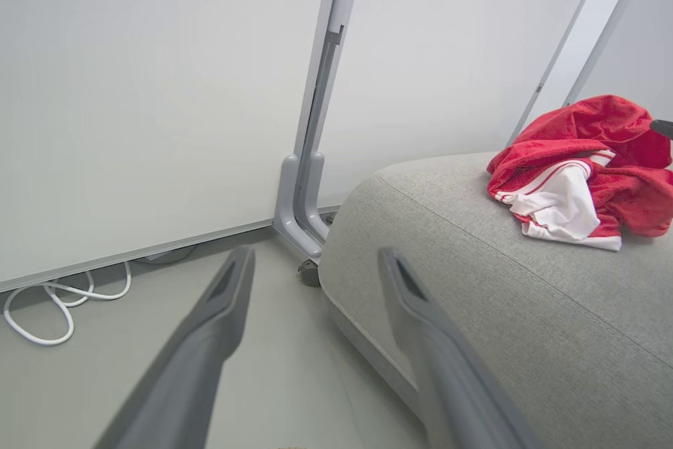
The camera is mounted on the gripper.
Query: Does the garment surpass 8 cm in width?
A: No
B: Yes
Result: B
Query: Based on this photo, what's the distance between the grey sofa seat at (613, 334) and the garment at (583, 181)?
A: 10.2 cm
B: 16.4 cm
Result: B
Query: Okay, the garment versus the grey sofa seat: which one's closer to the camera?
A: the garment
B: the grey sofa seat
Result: B
